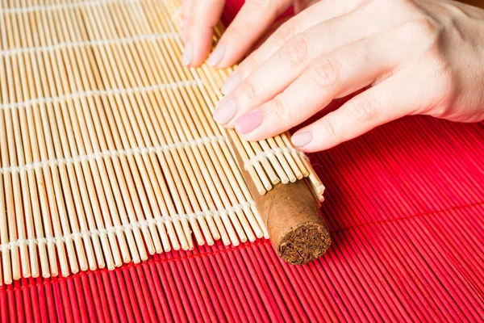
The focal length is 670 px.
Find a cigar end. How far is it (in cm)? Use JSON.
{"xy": [304, 243], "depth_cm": 25.6}
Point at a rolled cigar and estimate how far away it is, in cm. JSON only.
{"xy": [291, 219], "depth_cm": 25.3}
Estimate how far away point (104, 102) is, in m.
0.314
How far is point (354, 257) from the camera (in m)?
0.273
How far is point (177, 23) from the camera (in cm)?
36.1
